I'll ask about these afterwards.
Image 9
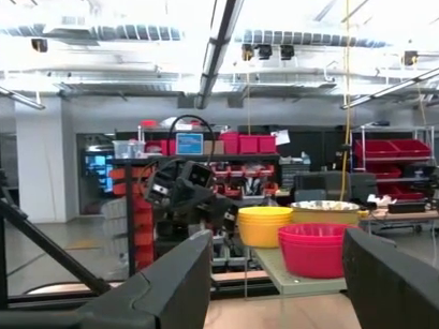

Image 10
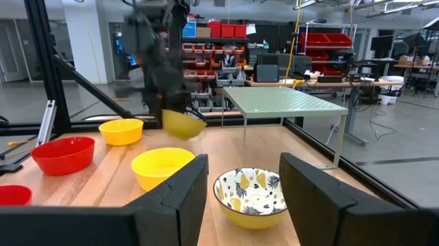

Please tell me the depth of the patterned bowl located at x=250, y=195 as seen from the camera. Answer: 0.370 m.
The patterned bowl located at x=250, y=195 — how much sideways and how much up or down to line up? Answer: Right 0.040 m, down 0.186 m.
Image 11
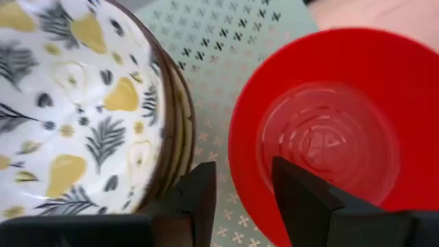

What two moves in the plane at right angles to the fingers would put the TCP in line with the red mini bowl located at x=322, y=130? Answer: Right 0.055 m, up 0.003 m.
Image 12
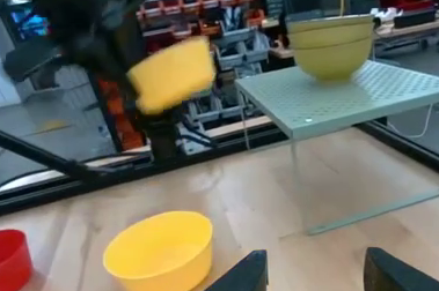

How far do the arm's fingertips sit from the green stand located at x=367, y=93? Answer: 0.392 m.
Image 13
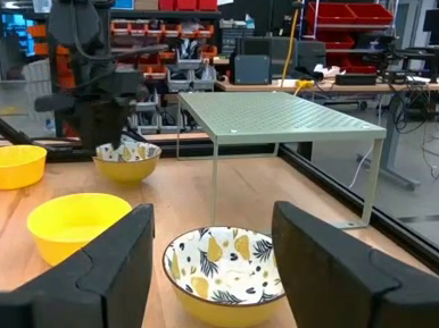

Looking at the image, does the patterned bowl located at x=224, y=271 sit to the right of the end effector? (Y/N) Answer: Y.
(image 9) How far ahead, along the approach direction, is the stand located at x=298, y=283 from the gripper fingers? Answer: 0.280 m.
